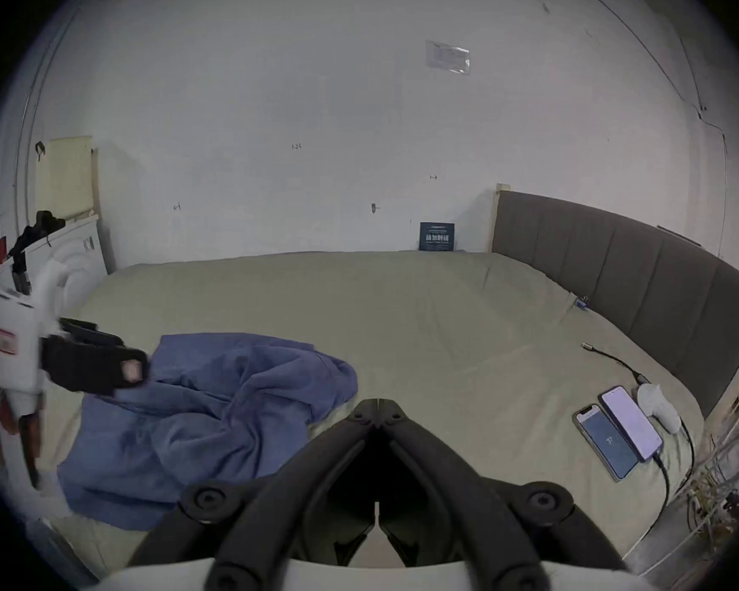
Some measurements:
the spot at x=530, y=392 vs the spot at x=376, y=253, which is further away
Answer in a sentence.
Depth comparison of the spot at x=530, y=392 and the spot at x=376, y=253: the farther is the spot at x=376, y=253.
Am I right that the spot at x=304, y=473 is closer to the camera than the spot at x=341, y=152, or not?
Yes.
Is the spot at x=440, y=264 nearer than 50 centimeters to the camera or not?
No.
